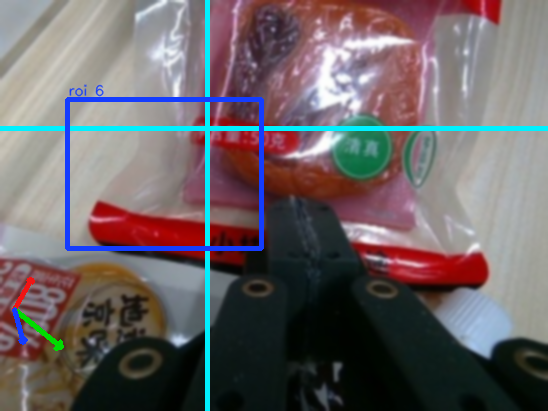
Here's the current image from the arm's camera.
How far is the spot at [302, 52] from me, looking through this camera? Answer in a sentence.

In this image, the depth of the spot at [302, 52] is roughly 0.097 m.

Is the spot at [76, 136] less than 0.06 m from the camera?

No

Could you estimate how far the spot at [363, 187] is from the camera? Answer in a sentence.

The distance from the camera to the spot at [363, 187] is 0.095 m.

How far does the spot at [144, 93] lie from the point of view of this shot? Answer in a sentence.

In camera coordinates, the spot at [144, 93] has a depth of 0.128 m.

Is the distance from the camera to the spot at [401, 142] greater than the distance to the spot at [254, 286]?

Yes

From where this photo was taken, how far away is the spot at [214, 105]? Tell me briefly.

The depth at the spot at [214, 105] is 0.096 m.

